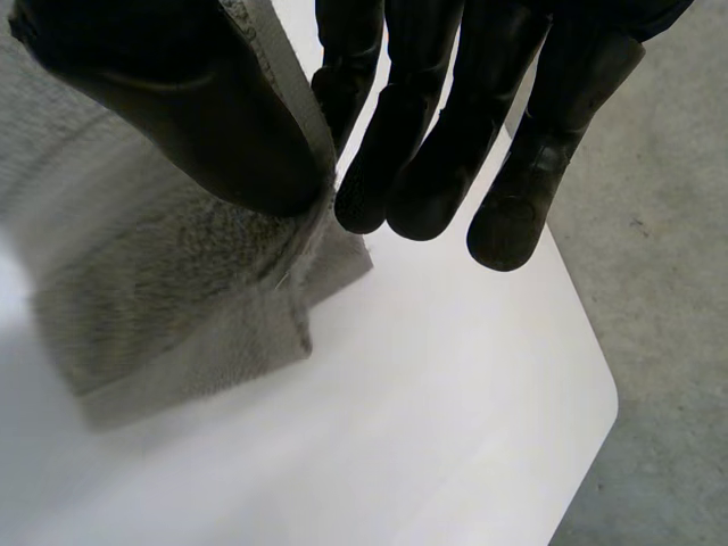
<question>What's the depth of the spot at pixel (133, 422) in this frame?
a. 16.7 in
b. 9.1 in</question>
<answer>b</answer>
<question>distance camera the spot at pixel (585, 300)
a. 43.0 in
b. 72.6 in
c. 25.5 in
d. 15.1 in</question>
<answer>c</answer>
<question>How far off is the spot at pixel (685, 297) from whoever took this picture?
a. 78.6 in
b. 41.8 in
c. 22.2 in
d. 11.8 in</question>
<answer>c</answer>
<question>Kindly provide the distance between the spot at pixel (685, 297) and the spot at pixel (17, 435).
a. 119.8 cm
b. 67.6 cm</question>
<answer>b</answer>
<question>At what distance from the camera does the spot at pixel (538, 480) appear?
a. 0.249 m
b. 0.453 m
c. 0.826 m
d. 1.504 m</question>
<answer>b</answer>
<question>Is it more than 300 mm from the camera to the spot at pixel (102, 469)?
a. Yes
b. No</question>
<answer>b</answer>
